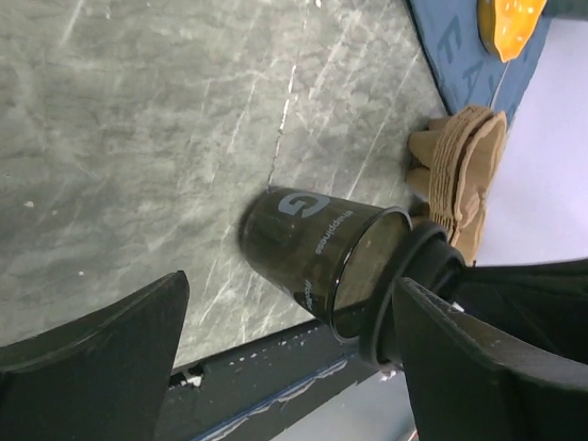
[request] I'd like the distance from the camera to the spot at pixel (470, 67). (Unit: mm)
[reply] 489 mm
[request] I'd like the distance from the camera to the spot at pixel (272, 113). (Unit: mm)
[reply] 277 mm
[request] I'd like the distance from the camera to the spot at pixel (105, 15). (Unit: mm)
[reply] 183 mm
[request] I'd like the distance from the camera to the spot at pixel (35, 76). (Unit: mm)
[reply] 171 mm
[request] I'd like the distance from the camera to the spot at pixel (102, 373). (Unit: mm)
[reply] 88 mm
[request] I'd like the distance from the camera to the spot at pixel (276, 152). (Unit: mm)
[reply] 292 mm
